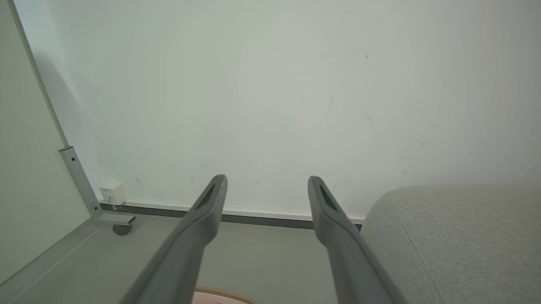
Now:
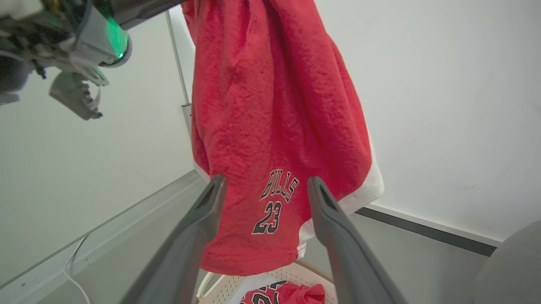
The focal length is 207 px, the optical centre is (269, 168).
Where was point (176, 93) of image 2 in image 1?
[50, 134]
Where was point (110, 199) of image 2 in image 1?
out of view
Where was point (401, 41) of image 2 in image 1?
[265, 76]
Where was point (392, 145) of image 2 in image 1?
[279, 160]
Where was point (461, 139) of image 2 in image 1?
[325, 148]
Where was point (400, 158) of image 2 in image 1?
[288, 170]
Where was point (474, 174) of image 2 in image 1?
[342, 173]
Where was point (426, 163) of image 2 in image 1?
[307, 170]
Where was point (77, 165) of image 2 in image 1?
out of view
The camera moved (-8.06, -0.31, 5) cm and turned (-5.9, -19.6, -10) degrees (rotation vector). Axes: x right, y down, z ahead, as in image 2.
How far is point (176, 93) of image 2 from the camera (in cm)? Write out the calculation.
In image 1: (50, 134)
Lens distortion: too large to triangulate
Estimated depth ≈ 82.9 cm
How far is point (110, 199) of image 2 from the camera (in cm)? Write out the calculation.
In image 1: out of view, so can't triangulate
Estimated depth ≈ 69.4 cm
